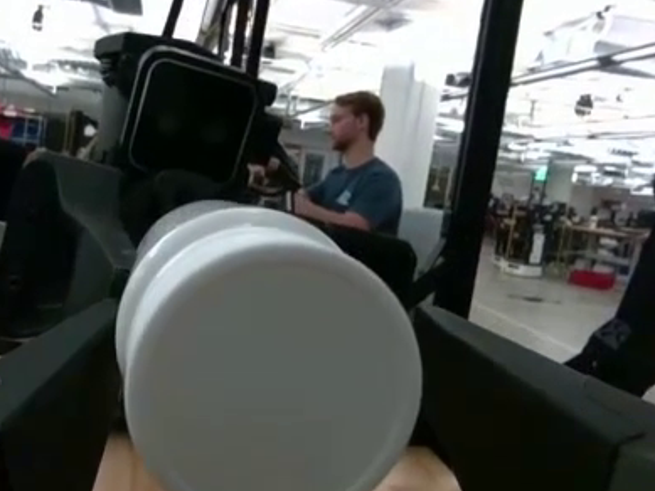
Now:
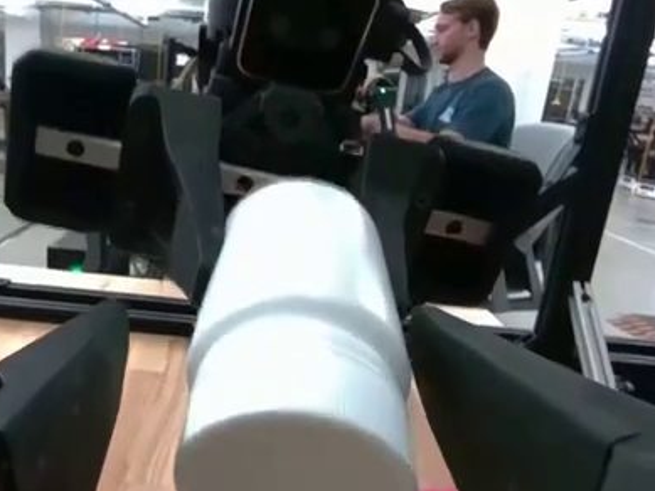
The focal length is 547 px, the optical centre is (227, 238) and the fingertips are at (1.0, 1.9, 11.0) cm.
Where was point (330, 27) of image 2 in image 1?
[215, 125]
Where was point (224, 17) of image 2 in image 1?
[116, 126]
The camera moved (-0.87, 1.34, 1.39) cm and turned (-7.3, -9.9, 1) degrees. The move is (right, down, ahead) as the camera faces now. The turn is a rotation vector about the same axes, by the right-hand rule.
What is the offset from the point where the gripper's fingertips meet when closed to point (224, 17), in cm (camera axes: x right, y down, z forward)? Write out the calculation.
In image 1: (116, 126)
Lens distortion: small
Without the rotation = (116, 126) rotated by (7.3, 9.9, -1) degrees = (207, 55)
Disparity in y = 55 − 17 = 38 px
Pixels from centre = 55 − 238 = -183 px
Depth = (focal length × move down − pixels from centre × move ahead) ÷ disparity = (547 × 1.34 − (-183) × 1.39) ÷ 38 = (732.98 − (-254.37)) ÷ 38 = 987.35 ÷ 38 = 26.0 cm
Right of the camera = (x − centre x) × depth ÷ focal length = (224 − 227) × 26.0 ÷ 547 = -0.1 cm
Down from the camera = (y − centre y) × depth ÷ focal length = (17 − 238) × 26.0 ÷ 547 = -10.5 cm
Offset = (right, down, depth) − fingertips = (-0.1, -10.5, 26.0) − (1.0, 1.9, 11.0) = (-1.1, -12.4, 15.0) cm
Would the fingertips close on that exact spot? no
